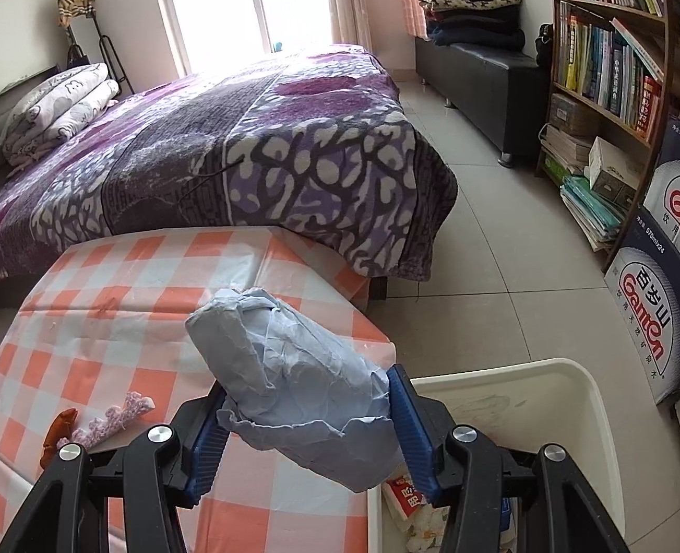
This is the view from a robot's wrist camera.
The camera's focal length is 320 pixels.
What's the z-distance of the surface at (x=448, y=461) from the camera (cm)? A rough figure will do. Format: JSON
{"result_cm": 7}
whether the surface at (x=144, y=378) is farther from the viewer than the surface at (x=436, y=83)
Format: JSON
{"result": false}
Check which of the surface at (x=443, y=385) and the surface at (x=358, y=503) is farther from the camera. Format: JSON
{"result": "surface at (x=443, y=385)"}
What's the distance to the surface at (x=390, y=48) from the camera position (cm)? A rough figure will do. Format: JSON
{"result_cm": 186}
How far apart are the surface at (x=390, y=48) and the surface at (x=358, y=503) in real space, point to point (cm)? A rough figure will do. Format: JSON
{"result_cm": 248}
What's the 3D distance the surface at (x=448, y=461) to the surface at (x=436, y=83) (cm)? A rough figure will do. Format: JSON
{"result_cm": 198}
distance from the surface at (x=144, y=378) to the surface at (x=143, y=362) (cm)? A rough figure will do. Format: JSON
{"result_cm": 2}
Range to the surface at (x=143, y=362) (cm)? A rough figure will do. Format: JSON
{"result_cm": 28}
